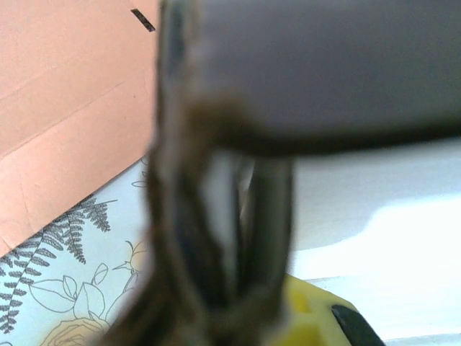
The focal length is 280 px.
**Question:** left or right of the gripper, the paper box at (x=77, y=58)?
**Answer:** left

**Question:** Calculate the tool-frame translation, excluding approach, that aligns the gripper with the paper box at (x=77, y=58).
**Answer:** Left: 3.5 inches, then up: 2.4 inches

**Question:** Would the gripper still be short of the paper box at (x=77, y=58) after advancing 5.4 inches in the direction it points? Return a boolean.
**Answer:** False

